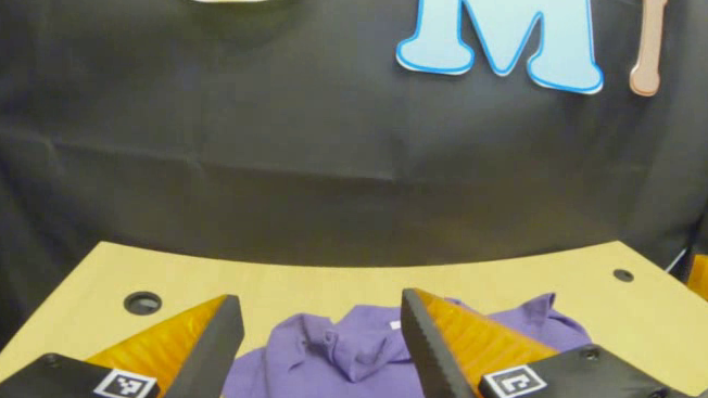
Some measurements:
[INFO] distant one of the point at (74,189), the point at (74,99): The point at (74,189)
[INFO] the point at (274,106) depth from viewpoint: 50.5 centimeters
[INFO] estimated depth of the point at (200,229): 58.7 centimeters
[INFO] lens-to-point at (207,265) distance: 53.9 centimeters
[INFO] the point at (202,180) depth from viewpoint: 54.5 centimeters
[INFO] the point at (564,10) camera distance: 45.1 centimeters
